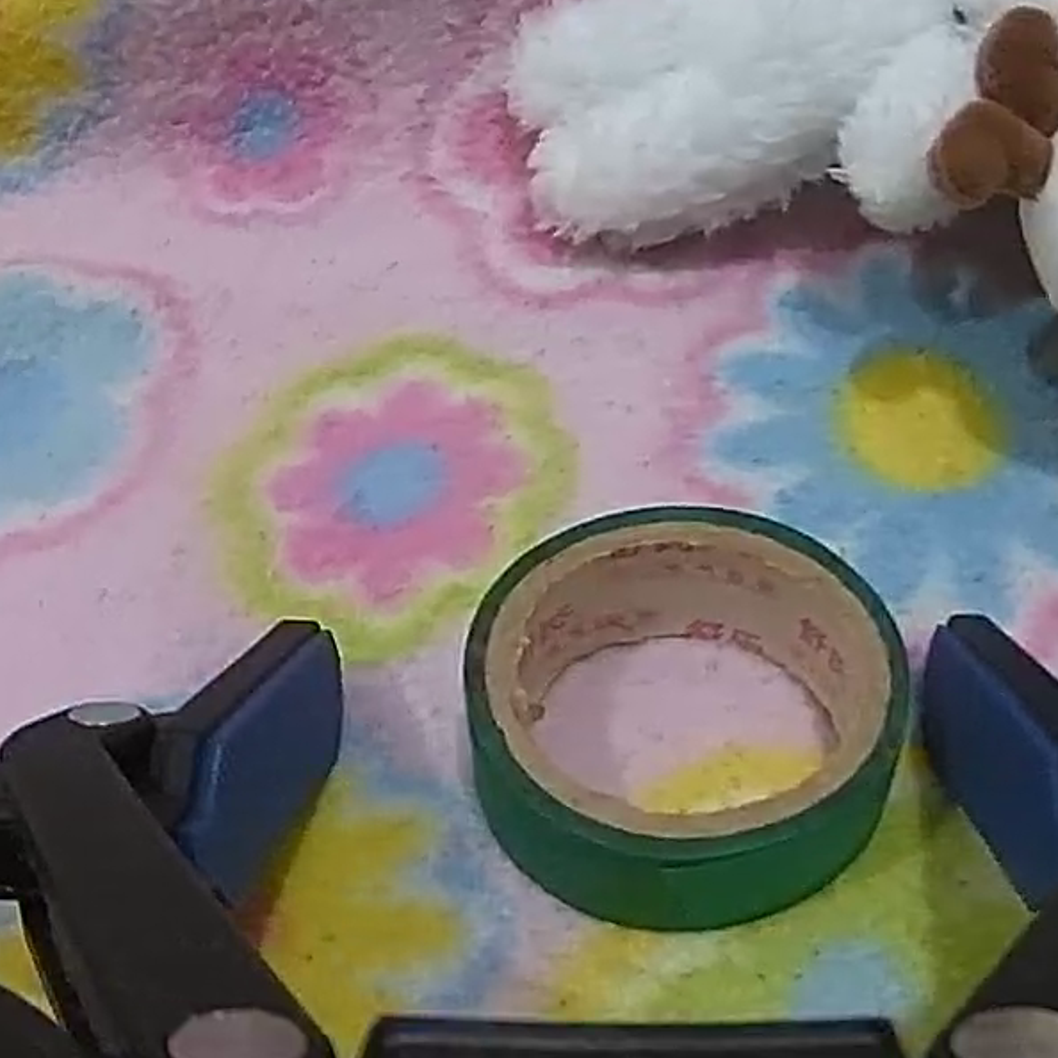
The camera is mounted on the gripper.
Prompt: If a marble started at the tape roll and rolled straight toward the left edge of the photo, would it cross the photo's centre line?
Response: yes

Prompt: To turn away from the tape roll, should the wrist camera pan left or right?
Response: left

